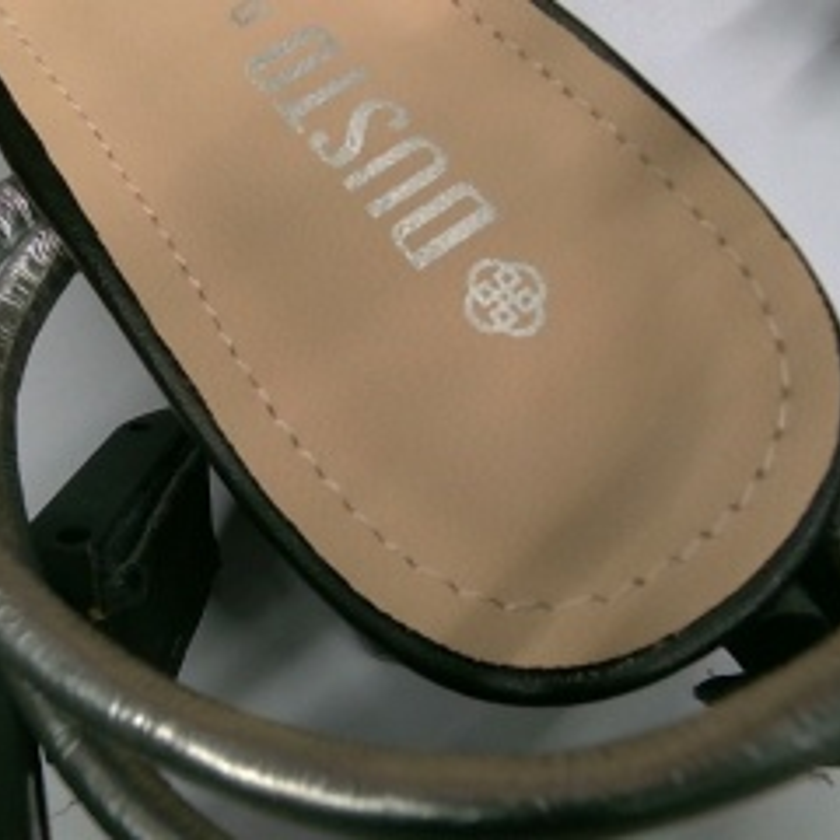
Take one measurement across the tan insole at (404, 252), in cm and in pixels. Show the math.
Real size ~ 5.5 cm
Endpoints: (199, 395), (639, 90)
Size in pixels = sqrt((639 - 199)**2 + (395 - 90)**2) = 535 px
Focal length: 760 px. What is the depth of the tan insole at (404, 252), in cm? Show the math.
Distance from the camera = focal length * real size / size in pixels = 760 * 5.5 / 535 = 7.8 cm
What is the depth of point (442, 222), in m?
0.075
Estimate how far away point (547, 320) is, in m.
0.073
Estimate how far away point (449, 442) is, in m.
0.070
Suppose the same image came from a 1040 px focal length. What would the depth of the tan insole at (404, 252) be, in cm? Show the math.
Distance from the camera = focal length * real size / size in pixels = 1040 * 5.5 / 535 = 10.7 cm
